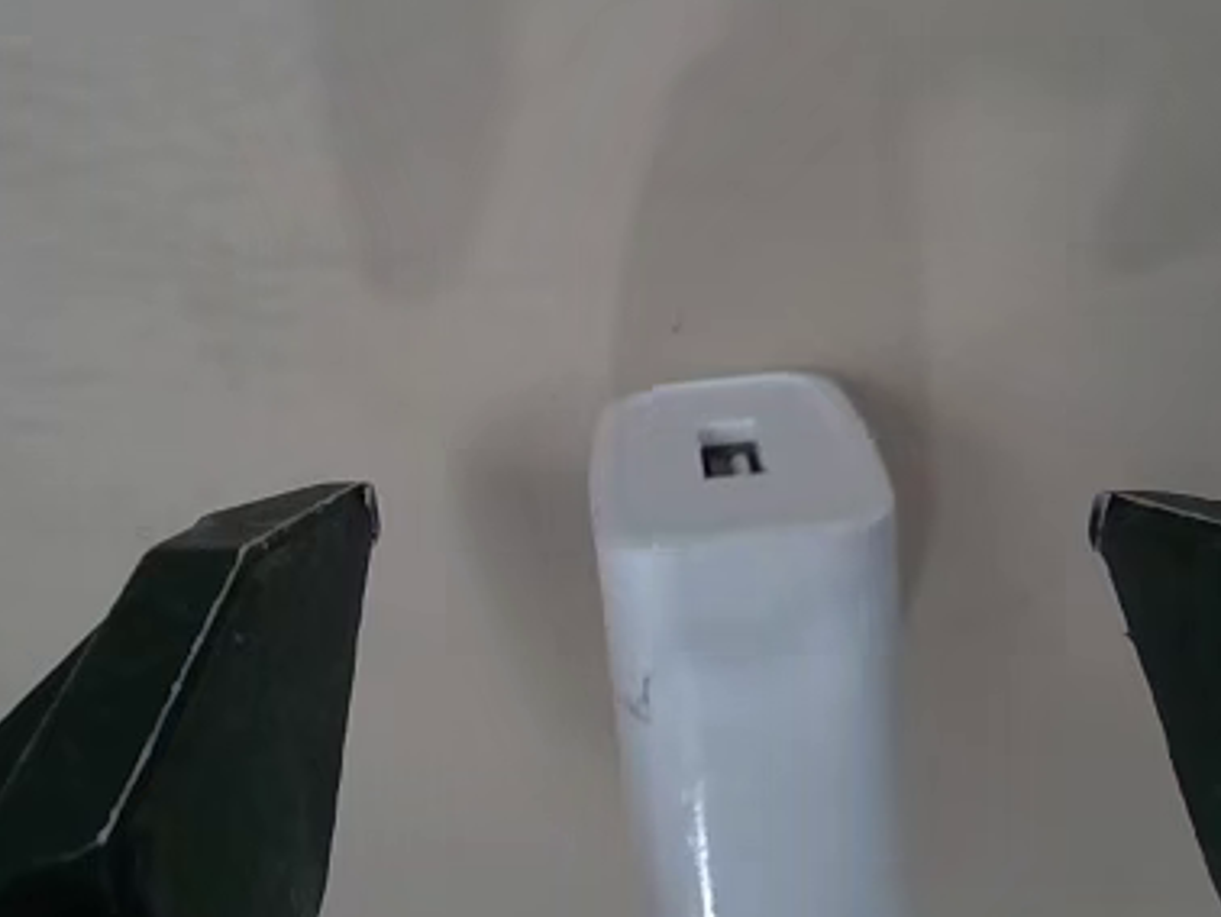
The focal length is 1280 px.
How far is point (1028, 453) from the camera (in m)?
0.122
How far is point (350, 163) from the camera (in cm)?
11.3
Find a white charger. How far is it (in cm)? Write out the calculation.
Position in the image: (751, 718)
Edge pixels: (617, 731), (893, 696)
Apparent span = √((893 − 617)² + (731 − 696)²) = 278 px
True span ≈ 2.2 cm
Distance = focal length × true span ÷ apparent span = 1280 × 2.2 ÷ 278 = 10.1 cm
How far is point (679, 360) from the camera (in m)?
0.120
